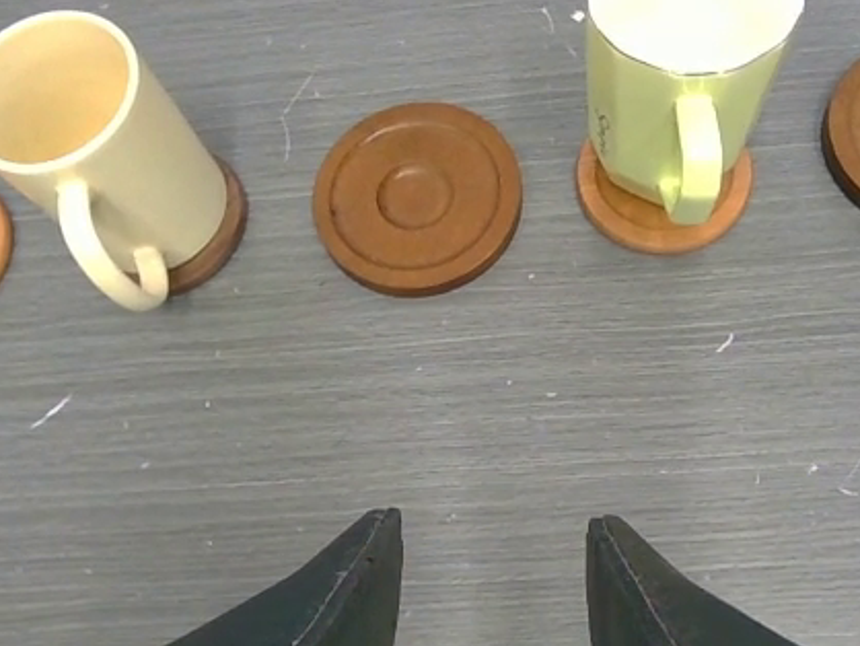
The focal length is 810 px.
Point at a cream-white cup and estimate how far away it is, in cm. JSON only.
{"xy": [64, 110], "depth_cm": 38.1}
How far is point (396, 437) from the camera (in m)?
0.393
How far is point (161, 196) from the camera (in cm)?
37.6
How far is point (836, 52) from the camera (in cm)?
43.3
